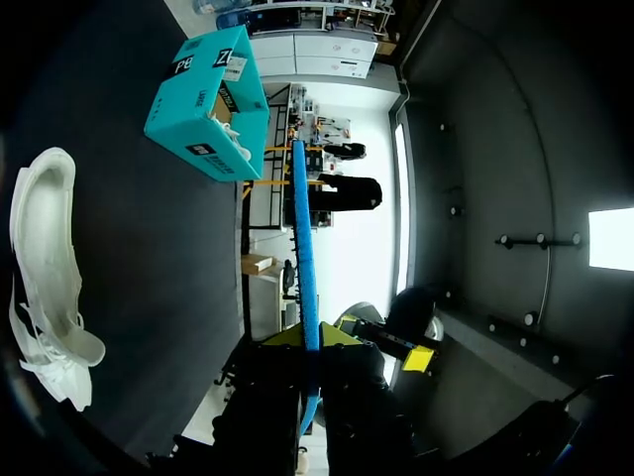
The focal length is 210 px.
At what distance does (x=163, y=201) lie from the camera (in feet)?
1.178

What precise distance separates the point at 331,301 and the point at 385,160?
2560 mm

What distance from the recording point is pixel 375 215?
10.678ft

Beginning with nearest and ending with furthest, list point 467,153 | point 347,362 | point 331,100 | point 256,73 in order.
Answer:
point 347,362, point 256,73, point 467,153, point 331,100

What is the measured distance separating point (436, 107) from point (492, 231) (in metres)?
2.477

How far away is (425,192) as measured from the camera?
2918mm

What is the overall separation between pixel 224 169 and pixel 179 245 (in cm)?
23.5

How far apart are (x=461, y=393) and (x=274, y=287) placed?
3.491 meters

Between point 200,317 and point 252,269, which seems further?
point 252,269

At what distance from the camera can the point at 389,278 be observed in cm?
326.2

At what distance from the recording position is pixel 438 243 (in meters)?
2.914

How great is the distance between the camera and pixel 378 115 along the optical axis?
3.290m

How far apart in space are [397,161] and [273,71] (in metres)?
2.486

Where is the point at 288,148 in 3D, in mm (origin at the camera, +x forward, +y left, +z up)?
(2512, 341, 1230)

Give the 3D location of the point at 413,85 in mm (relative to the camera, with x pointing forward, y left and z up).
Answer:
(2568, -1713, 2730)

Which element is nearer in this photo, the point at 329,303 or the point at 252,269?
the point at 252,269

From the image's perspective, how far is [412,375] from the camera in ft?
9.506

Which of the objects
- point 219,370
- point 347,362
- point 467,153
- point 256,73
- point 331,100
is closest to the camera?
point 347,362

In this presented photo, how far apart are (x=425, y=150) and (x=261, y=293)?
142.96 inches

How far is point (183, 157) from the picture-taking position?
0.394 metres

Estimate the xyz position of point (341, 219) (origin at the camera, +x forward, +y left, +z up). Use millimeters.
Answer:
(3218, -407, 362)

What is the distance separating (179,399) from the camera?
12.79 inches
